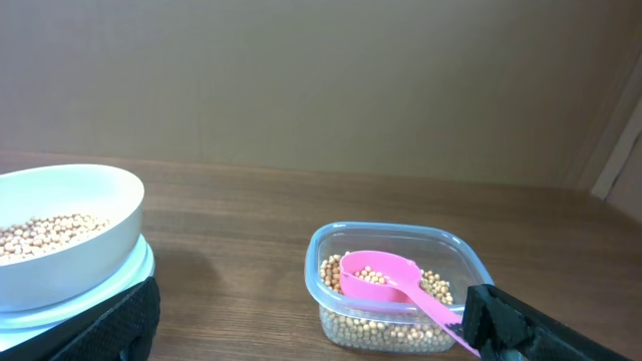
Prompt: Sideways move to line up with the white scale at (23, 324), please. Give it in centimetres.
Response: left by 22.3

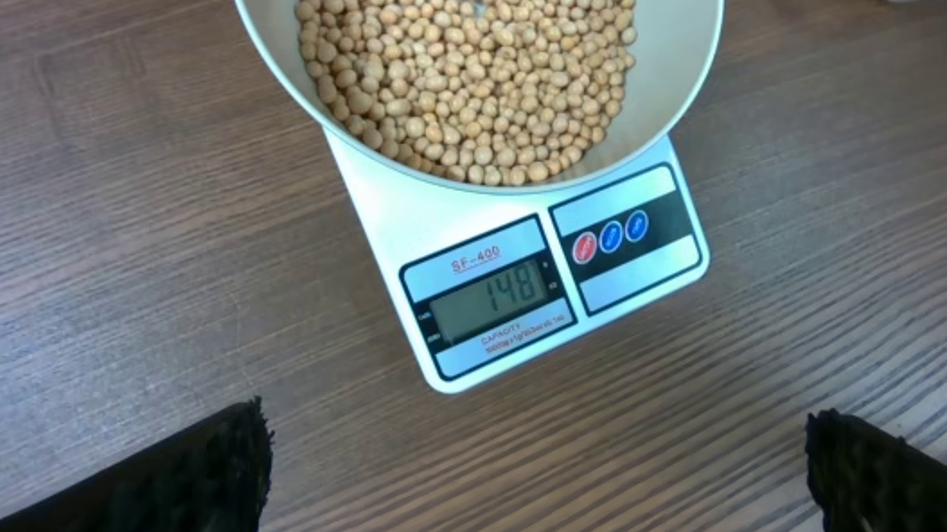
Prompt: Sideways move to line up with the white scale at (513, 270), please. Give it in centimetres.
Response: left by 1.8

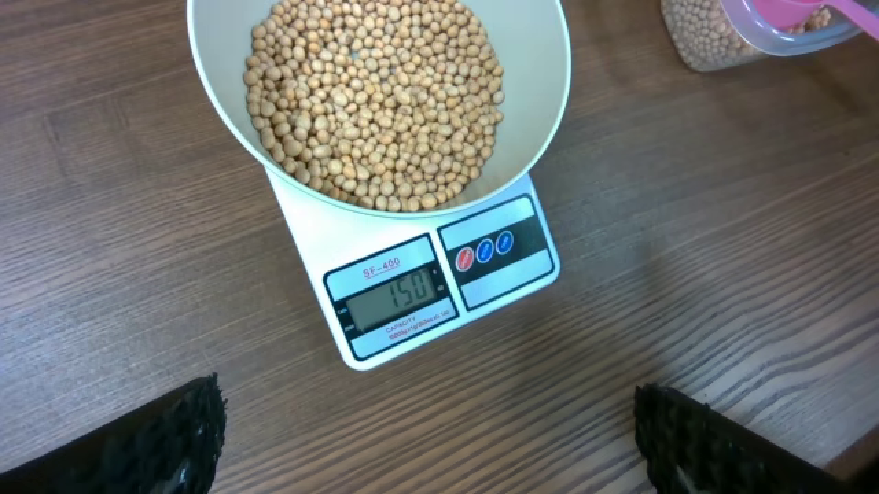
Prompt: Sideways move to line up with the white scale at (416, 275), please. Give it in centimetres.
Response: left by 1.4

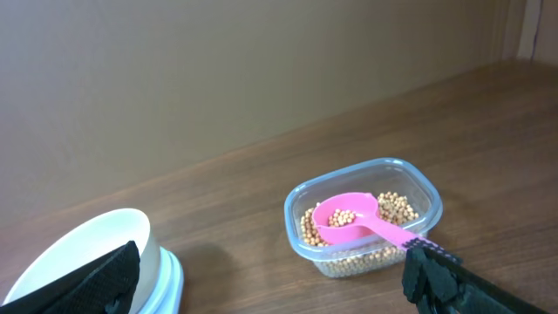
Prompt: Sideways move to line up with the white bowl at (120, 226), please. Give it in centimetres.
Response: left by 21.9

